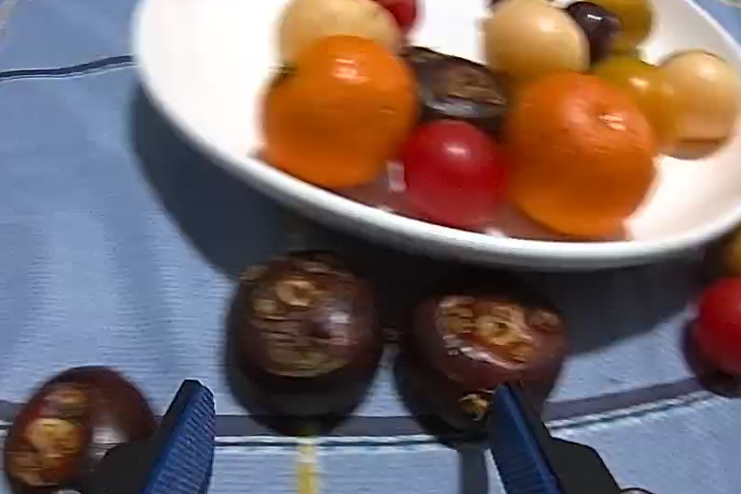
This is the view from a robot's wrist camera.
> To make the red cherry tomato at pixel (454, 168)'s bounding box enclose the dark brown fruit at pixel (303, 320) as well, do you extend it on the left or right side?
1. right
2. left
2. left
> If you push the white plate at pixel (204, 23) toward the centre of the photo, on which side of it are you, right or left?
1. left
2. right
1. left
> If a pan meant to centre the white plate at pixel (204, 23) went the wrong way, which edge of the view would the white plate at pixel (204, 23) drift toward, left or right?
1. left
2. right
1. left
